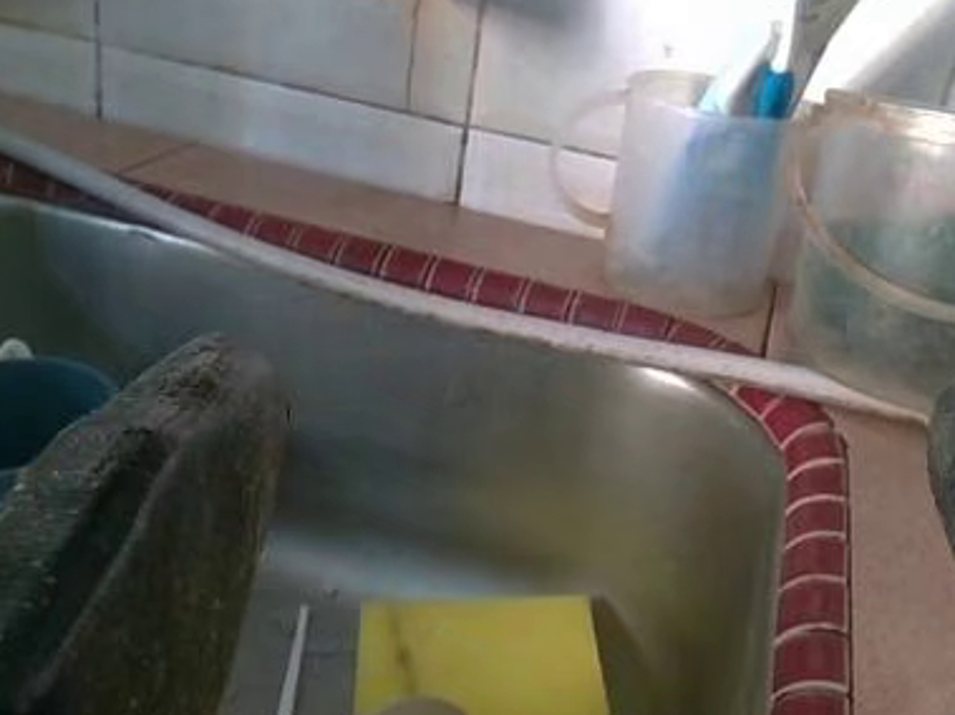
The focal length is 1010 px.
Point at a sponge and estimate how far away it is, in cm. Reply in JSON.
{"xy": [485, 665], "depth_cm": 39.4}
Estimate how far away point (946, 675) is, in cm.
23.3
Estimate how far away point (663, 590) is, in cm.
38.9
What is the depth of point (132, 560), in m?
0.065
